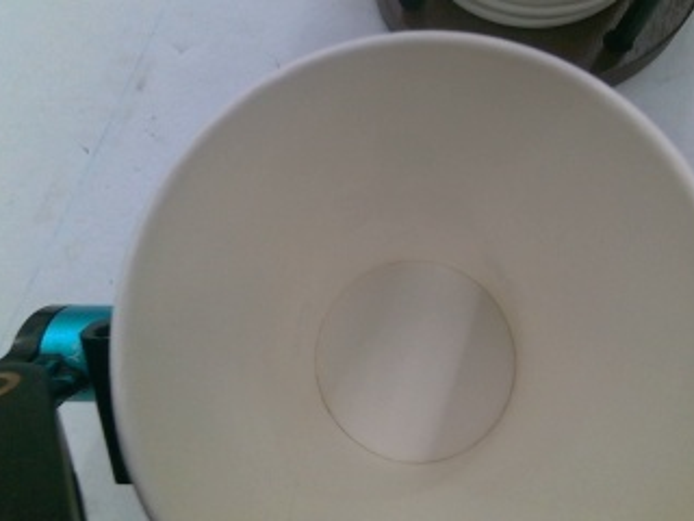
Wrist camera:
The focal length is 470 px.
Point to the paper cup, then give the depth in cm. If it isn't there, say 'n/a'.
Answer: 426,315, 13 cm
